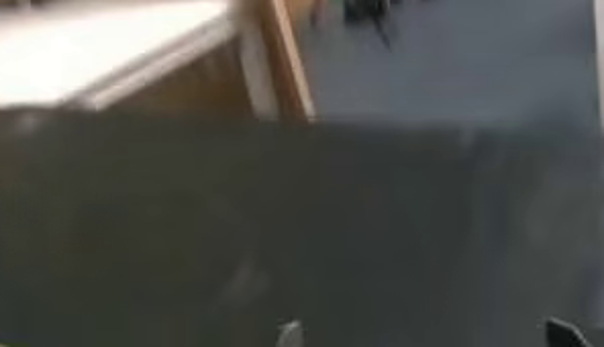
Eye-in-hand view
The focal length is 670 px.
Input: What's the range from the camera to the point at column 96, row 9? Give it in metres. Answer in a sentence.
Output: Relative to the camera, the point at column 96, row 9 sits at a depth of 1.457 metres.
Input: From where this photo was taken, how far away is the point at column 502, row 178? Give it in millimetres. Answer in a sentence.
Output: From where the picture was taken, the point at column 502, row 178 is about 483 millimetres away.
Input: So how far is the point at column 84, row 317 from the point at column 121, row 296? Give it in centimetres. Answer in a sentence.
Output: As the crow flies, the point at column 84, row 317 to the point at column 121, row 296 is 2.6 centimetres.
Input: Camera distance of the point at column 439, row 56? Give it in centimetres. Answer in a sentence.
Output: The camera is separated from the point at column 439, row 56 by 314.2 centimetres.
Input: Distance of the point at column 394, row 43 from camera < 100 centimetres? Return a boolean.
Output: false
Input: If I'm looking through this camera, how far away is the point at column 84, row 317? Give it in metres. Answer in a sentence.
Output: In this image, the depth of the point at column 84, row 317 is roughly 0.461 metres.
